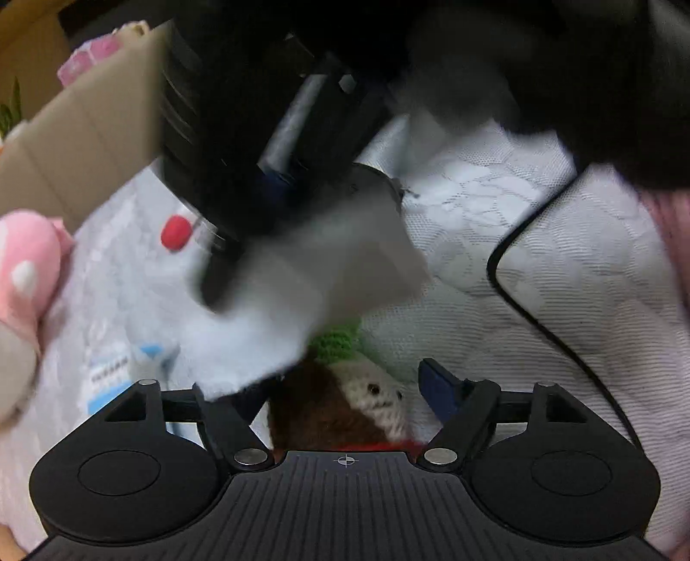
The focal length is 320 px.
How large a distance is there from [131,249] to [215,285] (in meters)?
0.40

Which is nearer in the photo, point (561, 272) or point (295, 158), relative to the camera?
point (295, 158)

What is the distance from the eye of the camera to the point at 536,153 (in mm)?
276

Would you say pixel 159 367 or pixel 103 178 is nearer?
pixel 159 367

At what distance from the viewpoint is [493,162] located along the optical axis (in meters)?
0.28

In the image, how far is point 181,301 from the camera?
11.35 inches

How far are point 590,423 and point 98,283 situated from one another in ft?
1.77

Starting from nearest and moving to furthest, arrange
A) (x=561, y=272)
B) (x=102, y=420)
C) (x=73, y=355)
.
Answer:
(x=102, y=420)
(x=561, y=272)
(x=73, y=355)

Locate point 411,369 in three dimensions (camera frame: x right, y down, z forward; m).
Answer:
(0.039, 0.050, 0.184)

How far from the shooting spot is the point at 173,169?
68mm

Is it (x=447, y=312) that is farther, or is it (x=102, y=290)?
(x=102, y=290)

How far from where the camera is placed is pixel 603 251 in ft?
0.61

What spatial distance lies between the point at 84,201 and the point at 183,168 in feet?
2.81

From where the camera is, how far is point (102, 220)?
0.55m

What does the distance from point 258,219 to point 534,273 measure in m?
0.19

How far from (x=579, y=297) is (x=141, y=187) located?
2.441ft

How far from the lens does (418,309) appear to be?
0.681 feet

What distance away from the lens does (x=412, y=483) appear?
52mm

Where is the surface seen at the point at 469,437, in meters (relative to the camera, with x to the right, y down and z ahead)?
(0.030, 0.037, 0.068)

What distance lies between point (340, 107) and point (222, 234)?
0.202 feet

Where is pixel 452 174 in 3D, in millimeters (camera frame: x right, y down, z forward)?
(104, -107, 288)

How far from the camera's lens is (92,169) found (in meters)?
0.60

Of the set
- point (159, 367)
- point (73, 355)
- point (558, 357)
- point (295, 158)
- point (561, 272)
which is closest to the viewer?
point (295, 158)
